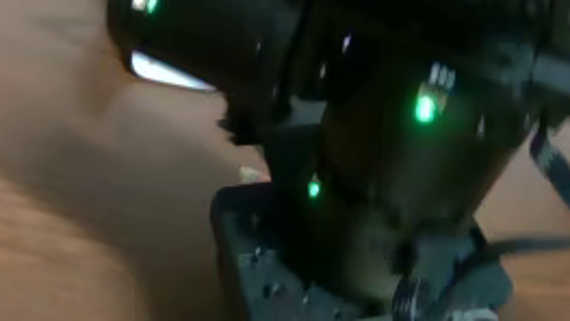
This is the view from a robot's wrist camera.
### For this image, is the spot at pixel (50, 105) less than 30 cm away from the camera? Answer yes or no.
No

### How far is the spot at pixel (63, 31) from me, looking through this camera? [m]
About 0.525 m from the camera.

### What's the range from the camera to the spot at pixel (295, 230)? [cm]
25.8 cm from the camera.

